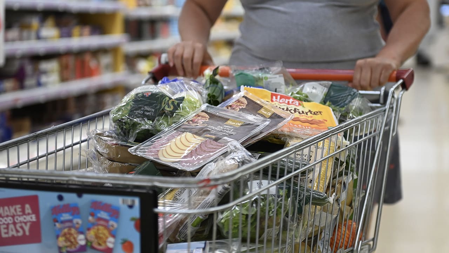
### What's the biggest dimension of the packaged cheese slices at pixel (200, 137)? Use centimetres. Write numbers in words.
twenty-two centimetres

